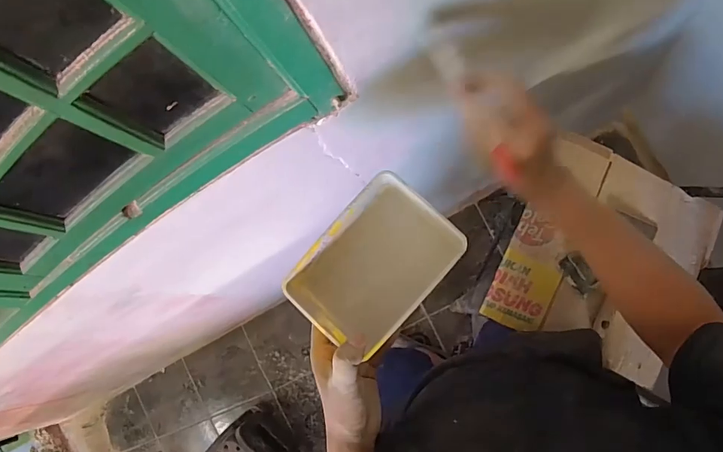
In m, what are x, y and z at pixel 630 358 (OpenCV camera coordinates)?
(0.418, 0.210, 0.619)

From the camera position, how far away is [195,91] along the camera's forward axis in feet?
1.450

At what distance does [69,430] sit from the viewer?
1.725 meters

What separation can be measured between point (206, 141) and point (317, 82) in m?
0.141

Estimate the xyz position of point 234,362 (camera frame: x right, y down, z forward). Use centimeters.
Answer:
(-46.3, 48.4, 157.8)

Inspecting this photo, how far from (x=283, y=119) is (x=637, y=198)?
56.2 centimetres

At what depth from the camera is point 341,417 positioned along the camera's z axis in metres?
0.423

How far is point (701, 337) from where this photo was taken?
32.0 centimetres

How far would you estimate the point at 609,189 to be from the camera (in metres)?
0.668

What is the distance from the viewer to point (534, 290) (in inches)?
26.57

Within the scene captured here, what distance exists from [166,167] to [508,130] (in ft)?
1.238

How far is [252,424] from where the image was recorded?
4.562 ft

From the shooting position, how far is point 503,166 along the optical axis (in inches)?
16.51

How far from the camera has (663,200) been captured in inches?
25.54

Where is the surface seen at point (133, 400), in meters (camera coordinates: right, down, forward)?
(-0.959, 0.707, 1.650)
